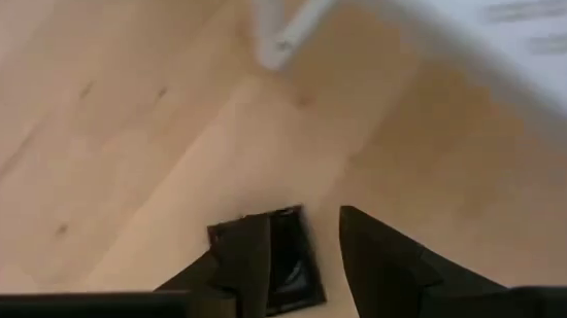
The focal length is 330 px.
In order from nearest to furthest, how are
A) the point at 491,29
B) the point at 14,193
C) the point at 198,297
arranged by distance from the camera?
the point at 198,297 → the point at 491,29 → the point at 14,193

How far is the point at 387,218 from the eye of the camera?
0.23 m

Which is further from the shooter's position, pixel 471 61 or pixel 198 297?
pixel 471 61

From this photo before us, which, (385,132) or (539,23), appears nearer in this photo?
(539,23)

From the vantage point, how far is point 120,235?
0.22m

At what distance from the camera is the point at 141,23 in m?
0.24

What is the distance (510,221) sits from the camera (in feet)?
0.76

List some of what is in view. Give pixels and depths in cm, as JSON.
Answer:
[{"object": "small square plate", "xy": [284, 270], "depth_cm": 20.8}]

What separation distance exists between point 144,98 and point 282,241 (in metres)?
0.14

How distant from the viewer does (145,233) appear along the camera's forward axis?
0.721ft

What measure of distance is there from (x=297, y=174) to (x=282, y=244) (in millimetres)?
48

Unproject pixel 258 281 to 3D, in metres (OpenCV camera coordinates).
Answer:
(-0.006, 0.029, 0.079)

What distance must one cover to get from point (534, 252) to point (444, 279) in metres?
0.22

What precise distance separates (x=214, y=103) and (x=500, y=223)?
213mm

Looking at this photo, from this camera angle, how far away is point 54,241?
0.22 m

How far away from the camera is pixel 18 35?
231mm

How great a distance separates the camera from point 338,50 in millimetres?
241

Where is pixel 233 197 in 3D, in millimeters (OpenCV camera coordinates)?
(-34, 26, 225)
